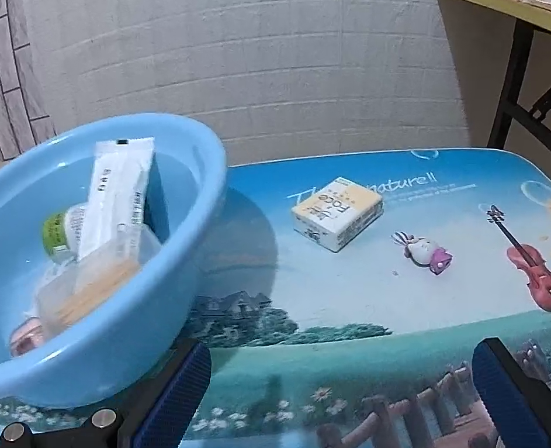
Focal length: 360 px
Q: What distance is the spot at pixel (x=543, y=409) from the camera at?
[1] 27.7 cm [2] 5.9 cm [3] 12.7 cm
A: 2
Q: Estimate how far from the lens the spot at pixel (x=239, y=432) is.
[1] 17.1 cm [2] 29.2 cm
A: 1
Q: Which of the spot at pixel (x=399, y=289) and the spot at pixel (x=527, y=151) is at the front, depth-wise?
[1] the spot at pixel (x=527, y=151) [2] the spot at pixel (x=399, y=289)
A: 2
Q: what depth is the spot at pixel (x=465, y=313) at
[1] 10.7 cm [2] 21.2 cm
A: 2
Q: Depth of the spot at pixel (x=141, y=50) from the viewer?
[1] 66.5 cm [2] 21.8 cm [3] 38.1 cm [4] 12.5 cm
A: 1
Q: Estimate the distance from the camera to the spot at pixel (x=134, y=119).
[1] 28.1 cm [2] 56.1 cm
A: 1
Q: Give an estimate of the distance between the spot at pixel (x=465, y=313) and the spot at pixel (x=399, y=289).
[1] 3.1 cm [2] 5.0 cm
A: 2
